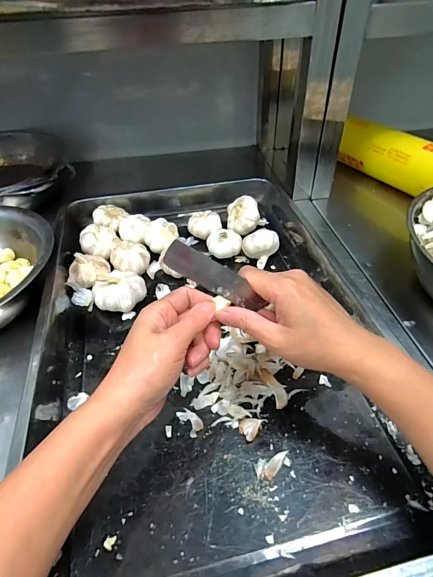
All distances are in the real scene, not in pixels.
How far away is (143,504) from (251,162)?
849mm

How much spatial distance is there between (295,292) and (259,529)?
20.7cm

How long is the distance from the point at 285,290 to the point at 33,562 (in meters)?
0.24

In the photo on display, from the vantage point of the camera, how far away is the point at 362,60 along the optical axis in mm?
1459

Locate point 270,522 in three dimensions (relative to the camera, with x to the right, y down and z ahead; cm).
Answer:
(4.7, 20.3, 29.3)

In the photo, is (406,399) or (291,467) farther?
(291,467)

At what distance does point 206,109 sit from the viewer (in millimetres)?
1194

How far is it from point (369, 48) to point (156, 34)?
909 mm

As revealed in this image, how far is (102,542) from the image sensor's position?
0.935ft

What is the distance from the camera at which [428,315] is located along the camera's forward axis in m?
0.50

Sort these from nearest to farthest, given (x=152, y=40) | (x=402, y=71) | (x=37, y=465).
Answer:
1. (x=37, y=465)
2. (x=152, y=40)
3. (x=402, y=71)

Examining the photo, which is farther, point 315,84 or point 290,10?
point 315,84

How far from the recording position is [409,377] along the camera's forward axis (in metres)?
0.25

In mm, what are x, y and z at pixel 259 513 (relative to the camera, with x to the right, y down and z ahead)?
(38, 199, 298)

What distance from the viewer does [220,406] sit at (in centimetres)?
36.6

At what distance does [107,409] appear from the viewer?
0.24 m

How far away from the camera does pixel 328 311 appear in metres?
0.28

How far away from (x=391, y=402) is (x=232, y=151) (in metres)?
0.81

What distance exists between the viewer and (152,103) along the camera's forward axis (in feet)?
3.73

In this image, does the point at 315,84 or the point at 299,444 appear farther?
the point at 315,84

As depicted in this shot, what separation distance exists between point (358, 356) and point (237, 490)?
6.70 inches

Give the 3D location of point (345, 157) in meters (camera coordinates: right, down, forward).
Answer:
(0.288, -0.294, 0.755)

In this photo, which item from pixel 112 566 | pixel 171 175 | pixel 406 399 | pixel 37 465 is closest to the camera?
pixel 37 465
